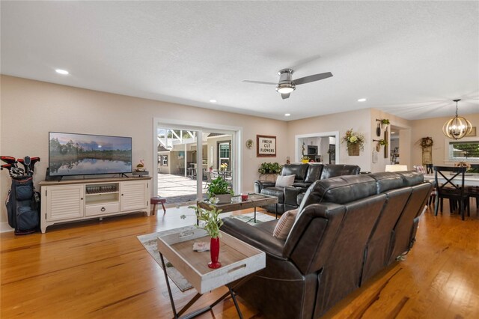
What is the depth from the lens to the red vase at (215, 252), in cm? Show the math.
Edge pixels: (214, 236), (214, 269)
Physical span across the view ≈ 19.2 cm
Span in pixels = 269 - 236 = 33 px
Focal length ≈ 230 px
Depth = focal length · physical span / span in pixels = 230 · 19.2 / 33 = 133.8 cm
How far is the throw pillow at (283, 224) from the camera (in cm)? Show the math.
Edge pixels: (296, 208), (281, 239)
Physical span across the view ≈ 26.9 cm
Span in pixels = √((296 - 281)² + (239 - 208)²) = 34 px
Depth = focal length · physical span / span in pixels = 230 · 26.9 / 34 = 182.0 cm
